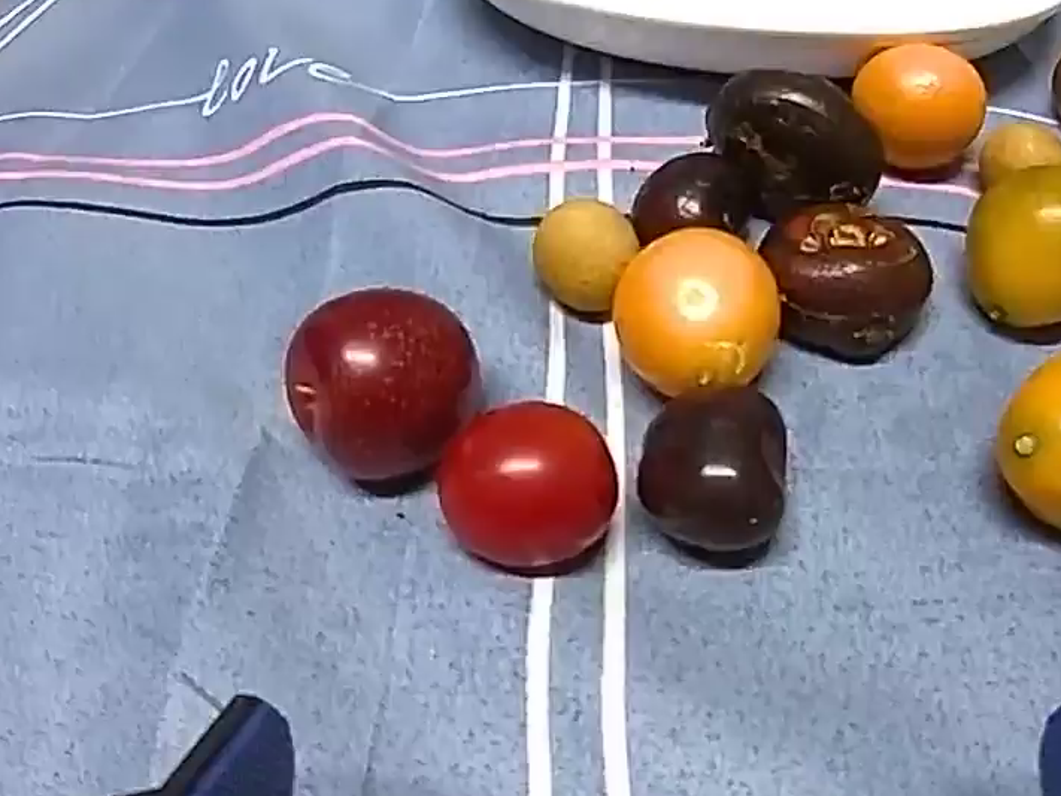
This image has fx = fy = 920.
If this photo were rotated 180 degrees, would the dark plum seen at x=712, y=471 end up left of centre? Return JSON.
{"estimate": "yes"}

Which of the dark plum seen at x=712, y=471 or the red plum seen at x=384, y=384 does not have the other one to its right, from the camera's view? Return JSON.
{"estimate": "the dark plum"}

